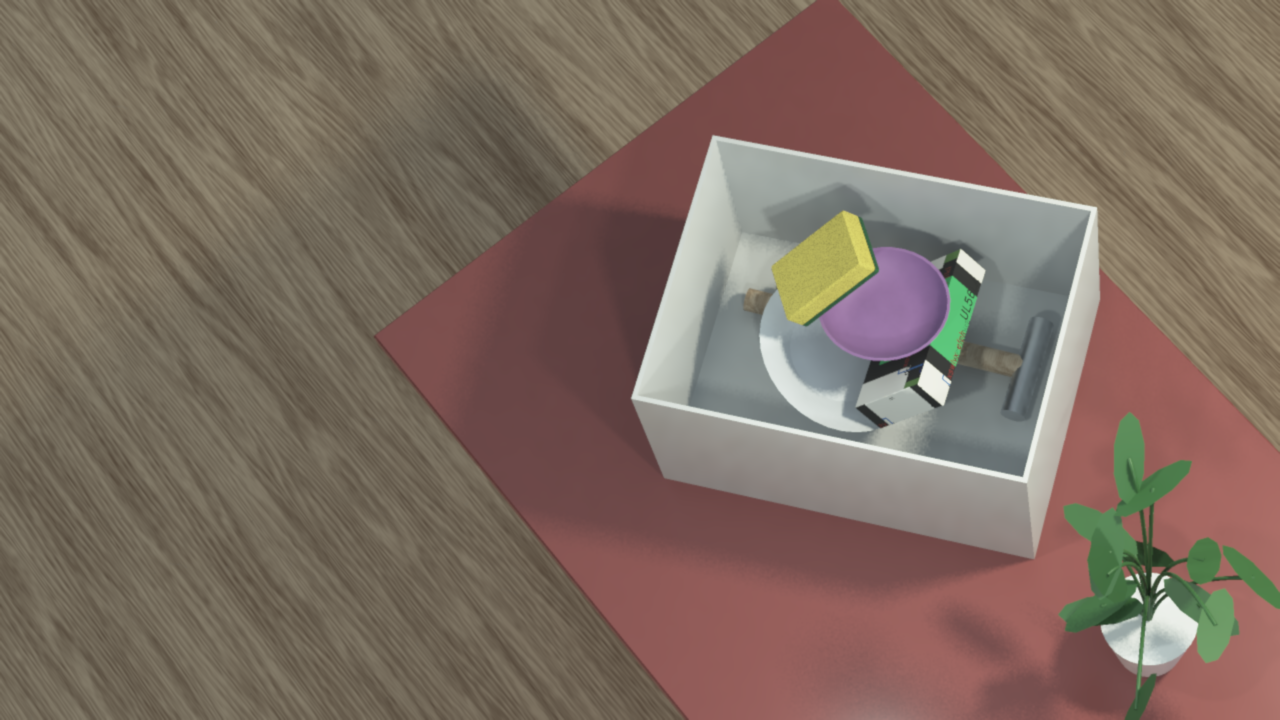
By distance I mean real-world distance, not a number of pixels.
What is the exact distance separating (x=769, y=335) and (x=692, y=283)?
3.79 inches

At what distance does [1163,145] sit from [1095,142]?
0.09 metres

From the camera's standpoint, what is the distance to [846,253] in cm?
292.5

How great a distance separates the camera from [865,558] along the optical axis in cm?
301.9

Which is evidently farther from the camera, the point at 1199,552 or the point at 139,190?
the point at 139,190

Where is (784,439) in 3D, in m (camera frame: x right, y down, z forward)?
(0.142, 0.078, 2.872)

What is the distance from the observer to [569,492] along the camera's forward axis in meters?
3.10

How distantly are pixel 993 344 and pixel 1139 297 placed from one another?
85.1 cm

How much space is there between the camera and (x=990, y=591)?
298.4 cm

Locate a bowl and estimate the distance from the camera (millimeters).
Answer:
(891, 309), 2995 millimeters

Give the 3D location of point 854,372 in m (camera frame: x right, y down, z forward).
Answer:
(0.224, 0.013, 3.048)

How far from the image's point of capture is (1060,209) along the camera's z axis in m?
2.91

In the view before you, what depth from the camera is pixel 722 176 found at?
10.002 feet

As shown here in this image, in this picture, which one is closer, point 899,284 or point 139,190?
point 899,284

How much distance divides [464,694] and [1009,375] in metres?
1.06

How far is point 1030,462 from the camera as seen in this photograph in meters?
2.80

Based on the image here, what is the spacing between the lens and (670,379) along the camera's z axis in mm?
3009
